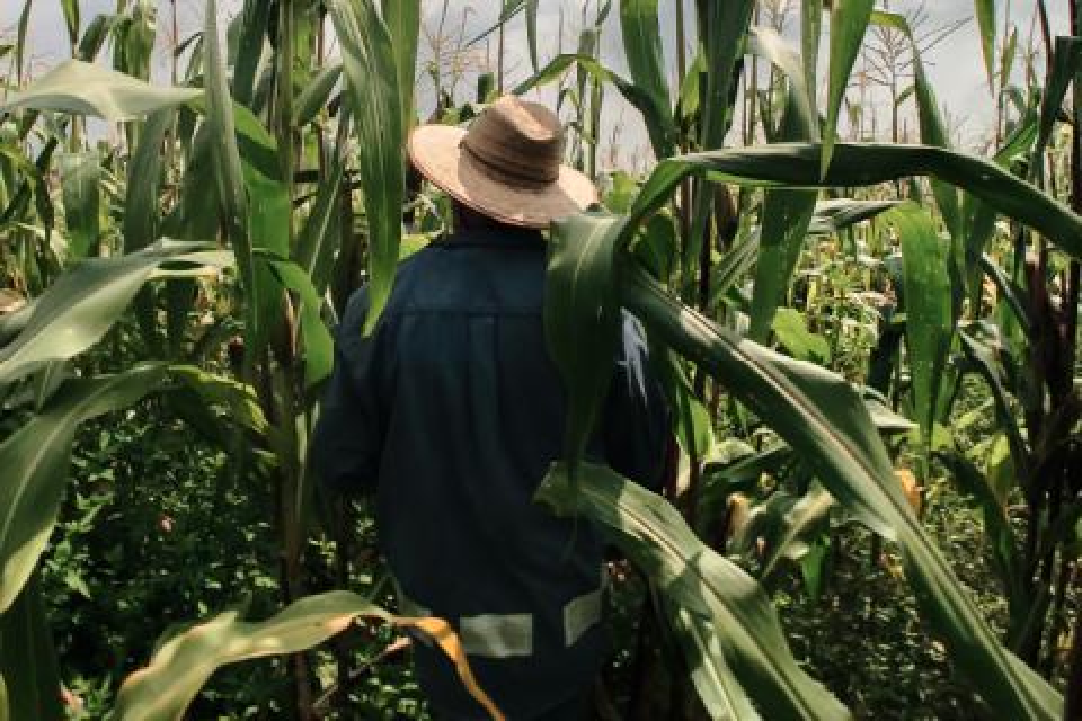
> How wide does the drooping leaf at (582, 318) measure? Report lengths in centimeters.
Just about 10.0 cm.
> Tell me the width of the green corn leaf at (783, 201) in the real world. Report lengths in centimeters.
Looks like 7.4 cm.
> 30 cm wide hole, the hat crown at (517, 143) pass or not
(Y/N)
Y
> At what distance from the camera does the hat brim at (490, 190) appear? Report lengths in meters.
2.886 m, roughly.
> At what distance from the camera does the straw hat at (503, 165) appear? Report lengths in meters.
I'd say 2.892 m.
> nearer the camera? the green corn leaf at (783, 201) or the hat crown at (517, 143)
Going with the green corn leaf.
